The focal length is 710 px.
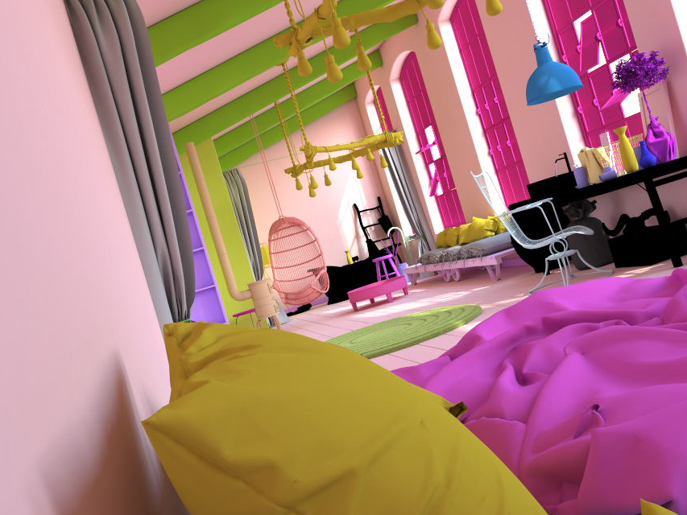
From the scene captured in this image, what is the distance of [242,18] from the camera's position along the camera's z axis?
5995mm

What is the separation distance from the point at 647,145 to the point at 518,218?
88.7 inches

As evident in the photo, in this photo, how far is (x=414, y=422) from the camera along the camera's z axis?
1067mm

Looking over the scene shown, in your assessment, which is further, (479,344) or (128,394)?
(479,344)

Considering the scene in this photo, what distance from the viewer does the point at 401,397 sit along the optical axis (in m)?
1.13

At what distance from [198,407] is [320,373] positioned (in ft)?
0.85

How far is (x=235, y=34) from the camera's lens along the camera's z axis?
7.22 metres

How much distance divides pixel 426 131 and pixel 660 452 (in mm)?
11705

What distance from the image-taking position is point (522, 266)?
9417 mm

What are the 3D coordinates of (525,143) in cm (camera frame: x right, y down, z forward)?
(221, -138, 861)

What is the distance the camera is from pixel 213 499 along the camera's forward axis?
849 millimetres

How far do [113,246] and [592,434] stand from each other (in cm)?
180

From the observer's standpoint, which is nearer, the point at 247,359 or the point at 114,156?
the point at 247,359

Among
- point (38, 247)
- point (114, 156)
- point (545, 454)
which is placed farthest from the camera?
point (114, 156)

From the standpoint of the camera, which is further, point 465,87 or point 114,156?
point 465,87

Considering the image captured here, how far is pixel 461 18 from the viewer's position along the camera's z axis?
31.9 feet

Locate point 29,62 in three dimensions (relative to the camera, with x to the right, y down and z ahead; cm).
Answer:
(-77, -48, 176)

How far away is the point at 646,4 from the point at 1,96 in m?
6.00

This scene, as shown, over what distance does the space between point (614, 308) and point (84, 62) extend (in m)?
3.16

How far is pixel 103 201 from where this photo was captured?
8.80 feet

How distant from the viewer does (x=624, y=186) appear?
19.3 ft

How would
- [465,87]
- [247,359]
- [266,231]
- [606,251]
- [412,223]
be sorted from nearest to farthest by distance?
[247,359] → [606,251] → [465,87] → [412,223] → [266,231]

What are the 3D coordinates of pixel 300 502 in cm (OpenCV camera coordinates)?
(-5, 30, 88)
